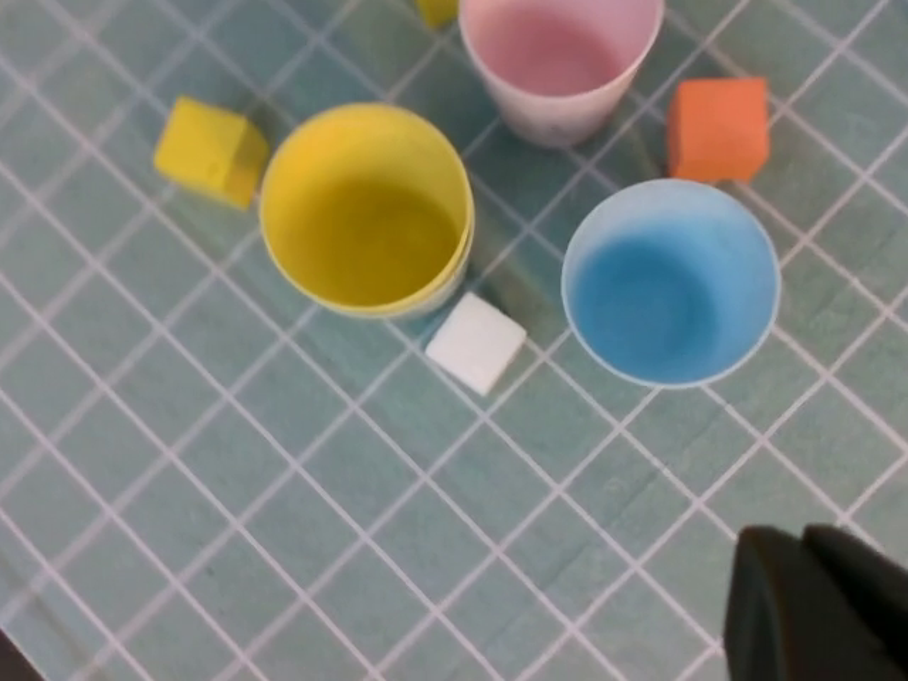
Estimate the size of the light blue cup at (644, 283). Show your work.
Physical span: about 8.4 cm
Endpoints: (562, 283), (779, 283)
Span in pixels = 779 - 562 = 217 px
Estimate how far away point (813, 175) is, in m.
0.40
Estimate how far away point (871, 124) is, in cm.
40.1
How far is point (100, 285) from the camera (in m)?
0.43
